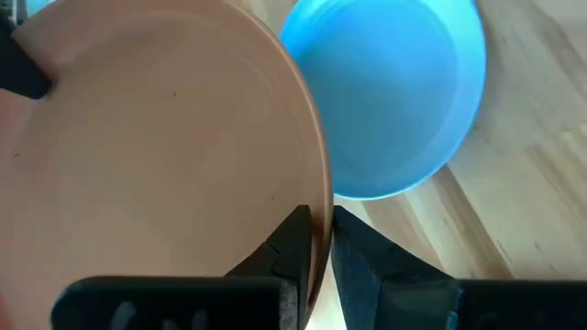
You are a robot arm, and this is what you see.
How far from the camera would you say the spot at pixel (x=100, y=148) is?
The camera is separated from the spot at pixel (x=100, y=148) by 14.8 centimeters.

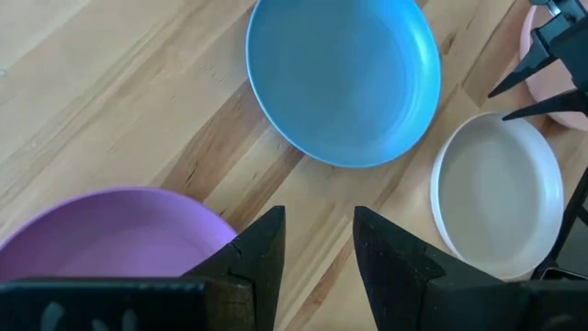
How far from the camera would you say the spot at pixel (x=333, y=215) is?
The camera is separated from the spot at pixel (x=333, y=215) by 29.5 centimeters.

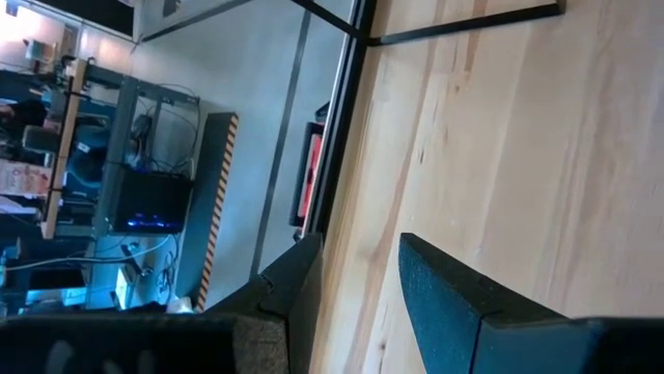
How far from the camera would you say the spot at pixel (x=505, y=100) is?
The camera is separated from the spot at pixel (x=505, y=100) by 29.2 centimeters.

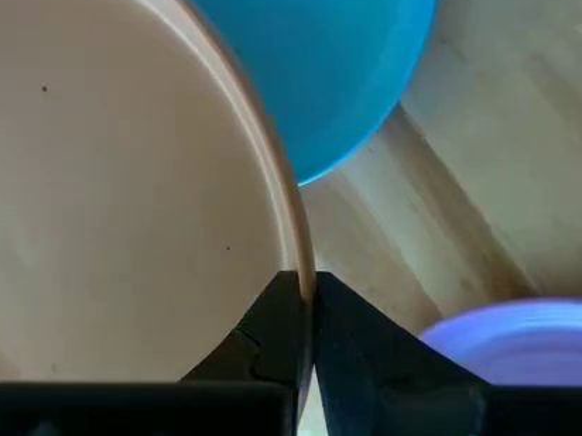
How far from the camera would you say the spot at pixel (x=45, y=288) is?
The camera is separated from the spot at pixel (x=45, y=288) by 13.9 centimeters.

